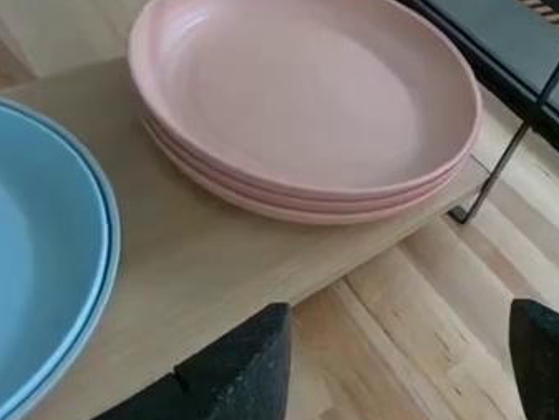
What's the range from the camera to the narrow light-wood shelf at pixel (226, 256) (cm)?
27.3 cm

Estimate depth: the spot at pixel (218, 158). Give it in cm.
25.1 cm

For this image, determine the depth of the spot at pixel (312, 80). Give it in cm.
34.2 cm

Tell me how far into the scene the spot at pixel (296, 166) sits, measured from the camera. Give it in cm.
29.7 cm

I'm wondering how far the spot at pixel (546, 22) is from the narrow light-wood shelf at pixel (226, 256). Give it in cm.
270.5 cm

So how far away from us is the spot at pixel (209, 314) in this picture (cm)?
25.2 cm

Tell me if the spot at pixel (344, 362) is beyond 57 cm from the camera.
No

Give the depth of the spot at pixel (546, 22) relative to the camera. Give it in cm.
246.4 cm

